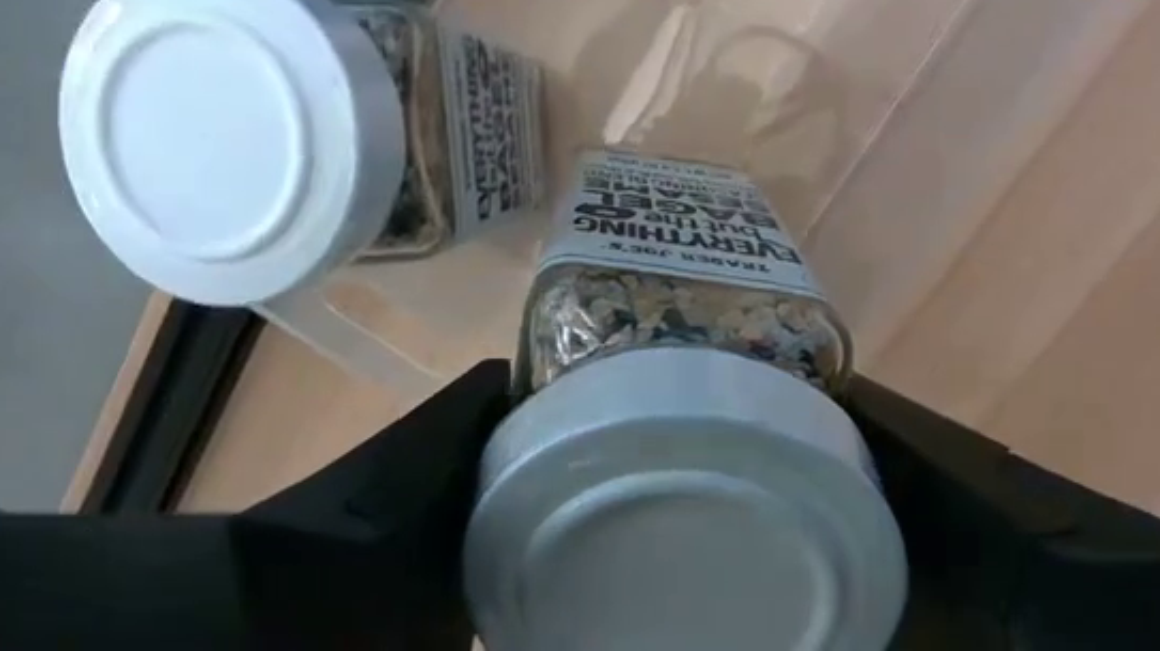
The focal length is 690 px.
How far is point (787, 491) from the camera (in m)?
0.067
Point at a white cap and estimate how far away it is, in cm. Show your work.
Pixel: (231, 116)
Edges: (64, 64), (388, 214)
Span in pixels = √((388 − 64)² + (214 − 64)²) = 357 px
Physical span ≈ 4.1 cm
Depth = focal length × physical span / span in pixels = 690 × 4.1 / 357 = 7.9 cm
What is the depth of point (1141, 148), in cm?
16.4
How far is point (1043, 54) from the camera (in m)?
0.164
